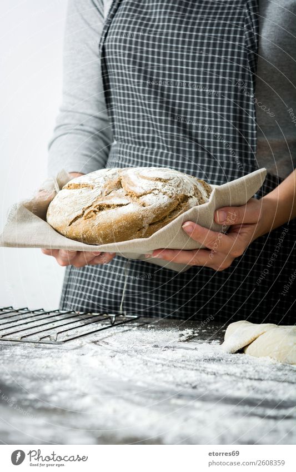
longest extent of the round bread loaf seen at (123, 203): 24 centimetres
